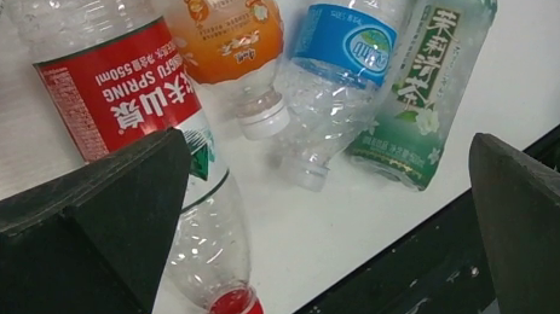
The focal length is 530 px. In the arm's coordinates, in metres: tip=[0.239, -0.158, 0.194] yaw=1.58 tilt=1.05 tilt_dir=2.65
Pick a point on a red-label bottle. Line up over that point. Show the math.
Red-label bottle: pixel (120, 96)
Going straight down, the gripper lands at: (156, 113)
Offset right in the picture ~ -0.017 m
Offset up in the picture ~ 0.009 m
Picture right, in the arm's axes = (cos(yaw), sin(yaw)) = (cos(1.58), sin(1.58)) = (-0.009, 1.000)
Picture up, in the arm's axes = (-sin(yaw), cos(yaw)) = (-1.000, -0.009)
Move = offset right * picture right + offset up * picture up = -0.017 * (-0.009, 1.000) + 0.009 * (-1.000, -0.009) = (-0.009, -0.017) m
New position = tip + move = (0.239, -0.158) + (-0.009, -0.017) = (0.230, -0.175) m
Length of the move = sqrt((-0.009)**2 + (-0.017)**2) = 0.019 m
Lined up before the move (within 0.02 m)? 0.019 < 0.02, so yes
